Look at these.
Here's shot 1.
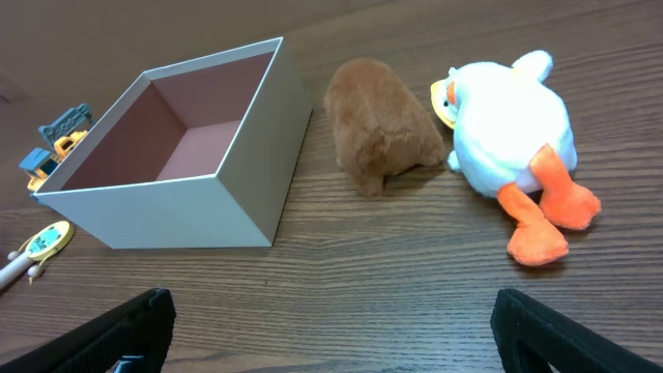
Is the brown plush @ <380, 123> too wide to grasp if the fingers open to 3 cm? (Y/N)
Y
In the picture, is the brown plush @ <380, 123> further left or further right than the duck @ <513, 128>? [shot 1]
left
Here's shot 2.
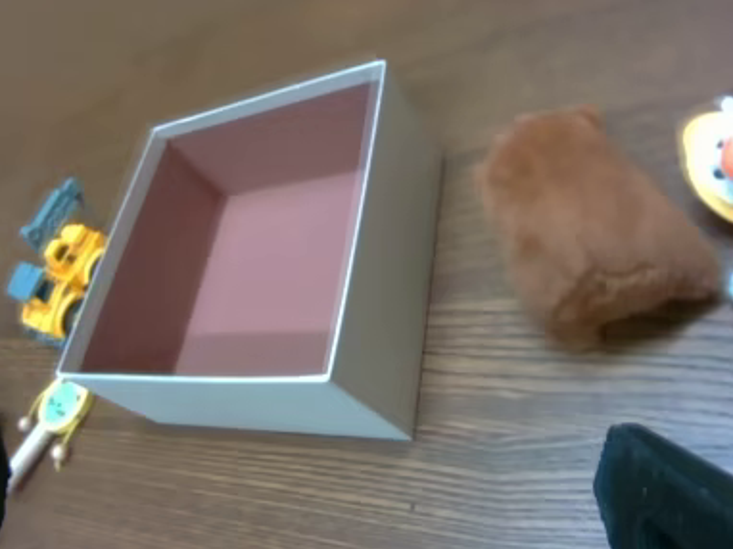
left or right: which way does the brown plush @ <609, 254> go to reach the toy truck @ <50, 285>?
left
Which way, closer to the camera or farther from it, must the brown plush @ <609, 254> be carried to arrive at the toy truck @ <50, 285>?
farther
